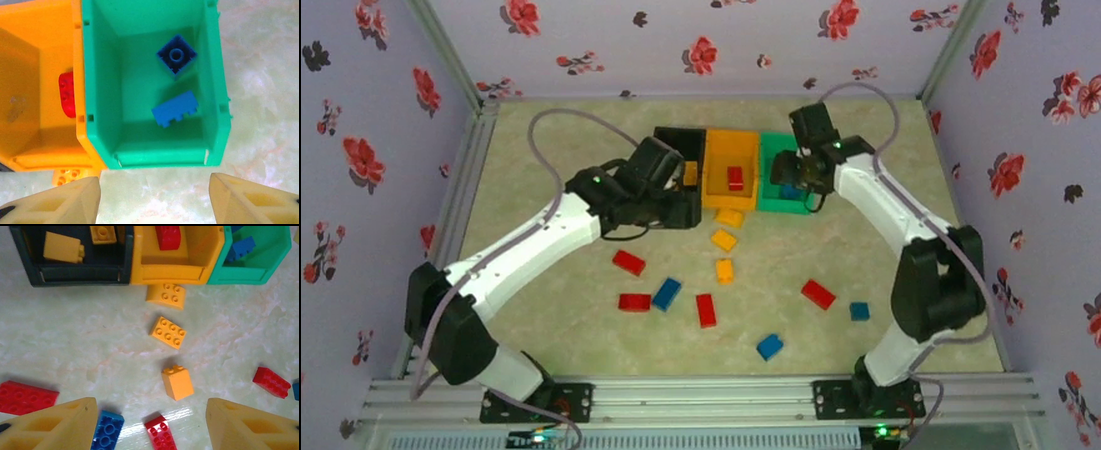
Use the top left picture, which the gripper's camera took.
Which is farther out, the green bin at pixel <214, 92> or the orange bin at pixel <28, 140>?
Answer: The orange bin.
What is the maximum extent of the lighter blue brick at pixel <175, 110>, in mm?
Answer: 48 millimetres.
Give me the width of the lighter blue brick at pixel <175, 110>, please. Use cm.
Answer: 2.5 centimetres.
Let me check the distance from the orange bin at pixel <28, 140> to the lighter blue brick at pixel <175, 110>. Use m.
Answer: 0.191 metres.
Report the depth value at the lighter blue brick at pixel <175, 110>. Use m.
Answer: 0.193 metres.
